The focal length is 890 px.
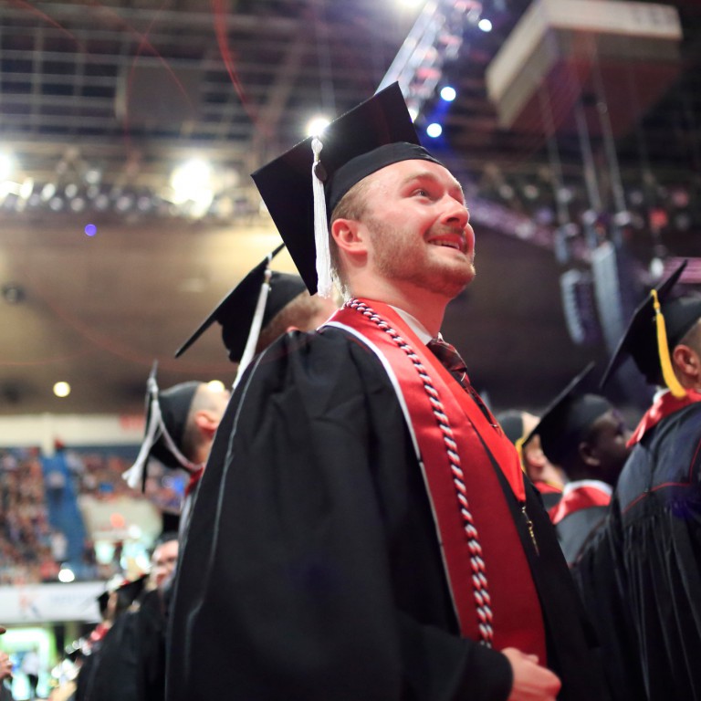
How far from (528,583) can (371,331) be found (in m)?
0.50

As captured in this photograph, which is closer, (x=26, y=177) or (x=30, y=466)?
(x=26, y=177)

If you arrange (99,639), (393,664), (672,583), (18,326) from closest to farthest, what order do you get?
1. (393,664)
2. (672,583)
3. (99,639)
4. (18,326)

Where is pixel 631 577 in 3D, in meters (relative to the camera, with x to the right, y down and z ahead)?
(0.74, 0.60, 2.35)

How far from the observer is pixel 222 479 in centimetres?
138

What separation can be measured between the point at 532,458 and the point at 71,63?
6.75m

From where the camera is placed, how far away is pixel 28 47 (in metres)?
8.27

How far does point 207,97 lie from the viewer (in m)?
9.44

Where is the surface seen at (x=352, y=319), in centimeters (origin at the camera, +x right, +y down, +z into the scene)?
(0, -6, 162)

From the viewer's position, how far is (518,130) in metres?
9.20

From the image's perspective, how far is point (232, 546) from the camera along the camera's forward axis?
1253 mm

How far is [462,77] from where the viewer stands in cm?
830

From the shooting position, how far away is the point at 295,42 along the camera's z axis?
325 inches

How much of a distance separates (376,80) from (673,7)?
2821mm

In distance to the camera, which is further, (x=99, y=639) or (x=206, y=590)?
(x=99, y=639)

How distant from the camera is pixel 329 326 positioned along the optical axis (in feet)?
5.33

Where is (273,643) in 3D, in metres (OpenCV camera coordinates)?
(-0.10, 0.39, 1.17)

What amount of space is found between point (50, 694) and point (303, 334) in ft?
17.3

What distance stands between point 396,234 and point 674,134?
995cm

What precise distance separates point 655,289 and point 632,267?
625 centimetres

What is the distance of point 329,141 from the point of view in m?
1.83

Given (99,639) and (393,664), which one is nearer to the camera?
(393,664)

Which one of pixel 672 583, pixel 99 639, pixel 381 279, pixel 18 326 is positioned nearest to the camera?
pixel 381 279
